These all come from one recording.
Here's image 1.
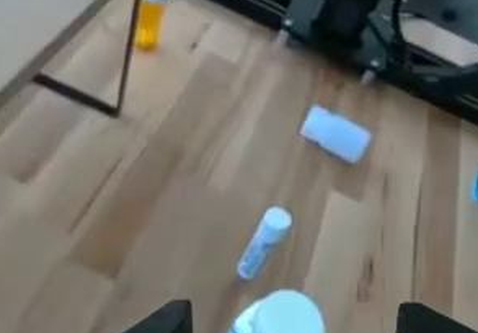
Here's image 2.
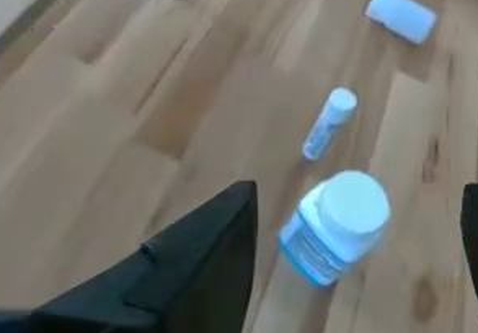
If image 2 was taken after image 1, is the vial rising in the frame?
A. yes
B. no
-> A. yes
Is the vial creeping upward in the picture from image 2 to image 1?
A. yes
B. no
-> B. no
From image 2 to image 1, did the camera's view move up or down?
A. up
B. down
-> A. up
